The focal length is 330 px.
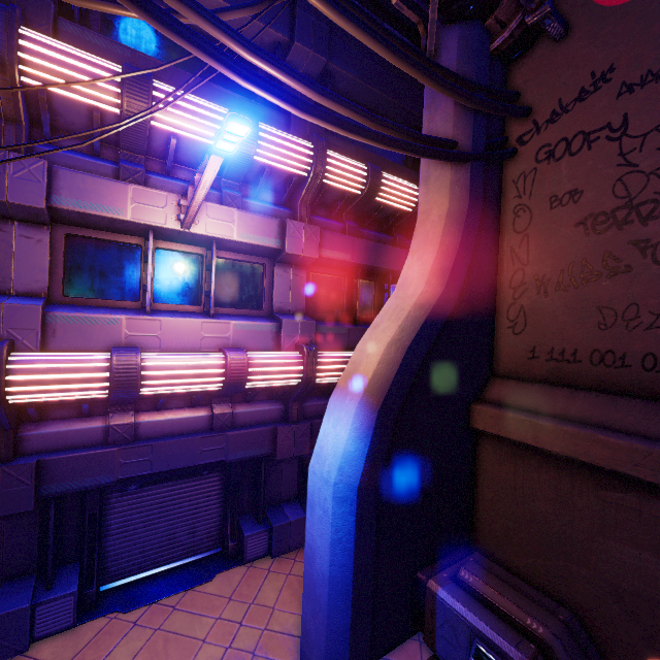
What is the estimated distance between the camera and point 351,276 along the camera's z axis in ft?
30.2

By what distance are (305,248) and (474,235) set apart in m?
3.64

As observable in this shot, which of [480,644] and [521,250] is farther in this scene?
[521,250]

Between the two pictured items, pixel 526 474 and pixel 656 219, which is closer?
pixel 656 219

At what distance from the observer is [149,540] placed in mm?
6730

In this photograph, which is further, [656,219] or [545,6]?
[545,6]

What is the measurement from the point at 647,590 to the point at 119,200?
9.99 m

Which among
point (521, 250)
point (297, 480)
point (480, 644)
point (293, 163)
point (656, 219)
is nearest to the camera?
point (480, 644)

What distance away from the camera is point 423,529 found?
5812 millimetres

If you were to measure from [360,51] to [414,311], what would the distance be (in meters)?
7.64

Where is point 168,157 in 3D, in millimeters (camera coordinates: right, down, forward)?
(-3047, -3261, 6230)

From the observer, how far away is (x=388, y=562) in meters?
5.36

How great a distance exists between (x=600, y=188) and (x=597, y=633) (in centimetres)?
692

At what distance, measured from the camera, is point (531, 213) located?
633cm

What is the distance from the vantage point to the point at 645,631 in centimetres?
451

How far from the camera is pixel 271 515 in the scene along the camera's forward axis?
778 centimetres

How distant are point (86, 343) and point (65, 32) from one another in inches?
198

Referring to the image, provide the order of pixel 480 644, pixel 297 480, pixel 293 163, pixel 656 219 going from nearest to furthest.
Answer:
1. pixel 480 644
2. pixel 656 219
3. pixel 293 163
4. pixel 297 480

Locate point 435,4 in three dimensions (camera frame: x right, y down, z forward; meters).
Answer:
(1.69, -5.19, 5.26)

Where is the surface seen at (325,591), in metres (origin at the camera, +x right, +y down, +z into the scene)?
(-0.07, 3.76, 4.75)

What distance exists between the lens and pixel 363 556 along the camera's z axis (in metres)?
4.73

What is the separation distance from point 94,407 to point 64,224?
3.30 m

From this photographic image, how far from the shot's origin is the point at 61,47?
4863mm
